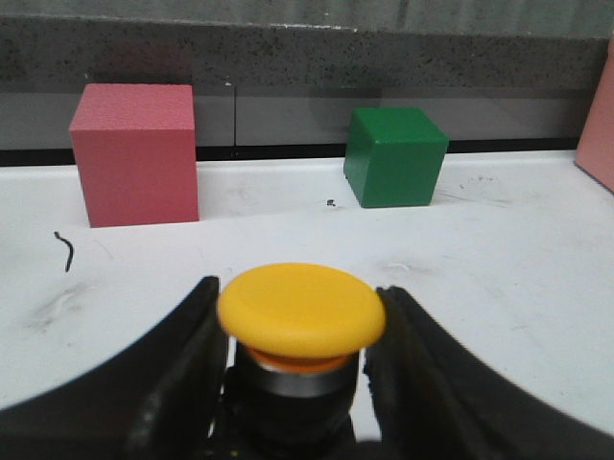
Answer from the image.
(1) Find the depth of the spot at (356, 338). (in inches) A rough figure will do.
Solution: 4 inches.
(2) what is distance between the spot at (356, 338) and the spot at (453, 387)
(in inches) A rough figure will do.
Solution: 1 inch.
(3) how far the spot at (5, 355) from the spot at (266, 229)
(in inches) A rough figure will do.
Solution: 5 inches.
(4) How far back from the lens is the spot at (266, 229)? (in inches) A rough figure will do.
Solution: 11 inches.
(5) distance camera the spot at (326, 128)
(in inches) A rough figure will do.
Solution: 14 inches.
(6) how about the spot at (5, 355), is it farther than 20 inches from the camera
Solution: Nope.
